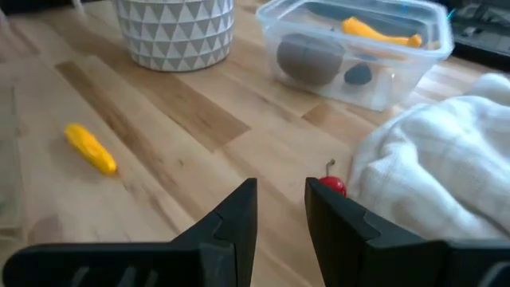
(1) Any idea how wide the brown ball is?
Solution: approx. 6.2 centimeters
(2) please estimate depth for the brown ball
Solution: approx. 23.6 centimeters
